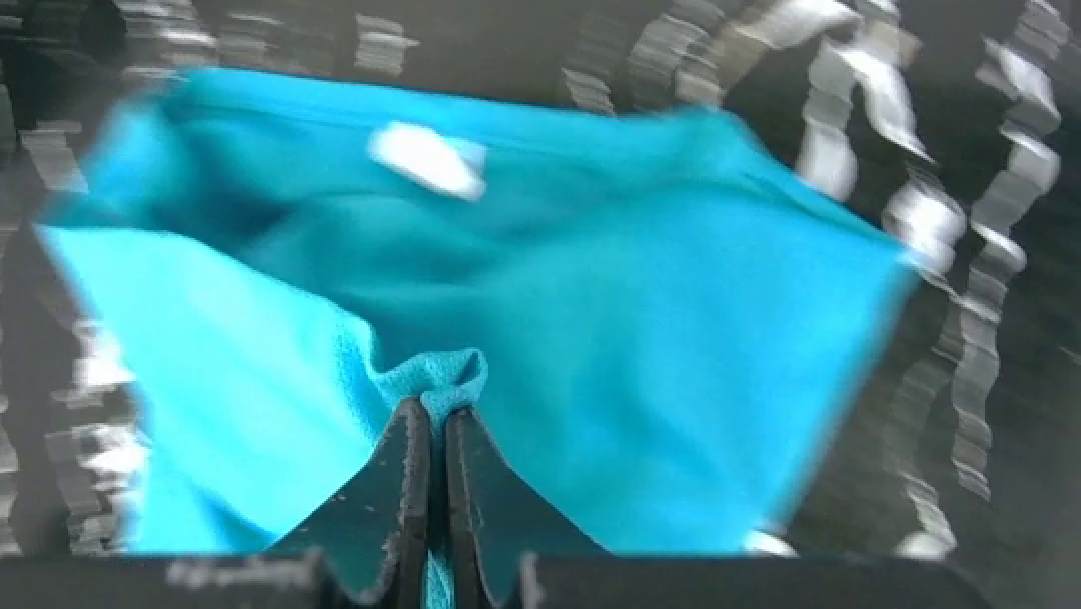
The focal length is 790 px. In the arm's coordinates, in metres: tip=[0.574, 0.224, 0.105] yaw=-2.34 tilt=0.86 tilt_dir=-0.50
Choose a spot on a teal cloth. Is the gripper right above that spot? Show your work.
Teal cloth: pixel (661, 319)
Going straight down, the gripper lands at: (507, 382)
Gap right in the image ≈ 0.038 m
Gap up in the image ≈ 0.016 m
Image right, in the arm's axes = (cos(yaw), sin(yaw)) = (cos(-2.34), sin(-2.34)) = (-0.696, -0.718)
Image up, in the arm's axes = (-sin(yaw), cos(yaw)) = (0.718, -0.696)
Move = gap right * image right + gap up * image up = 0.038 * (-0.696, -0.718) + 0.016 * (0.718, -0.696) = (-0.015, -0.038) m
New position = tip + move = (0.574, 0.224) + (-0.015, -0.038) = (0.559, 0.186) m
Length of the move = sqrt((-0.015)^2 + (-0.038)^2) = 0.041 m
Lined up (within 0.02 m)? 0.041 >= 0.02, so no
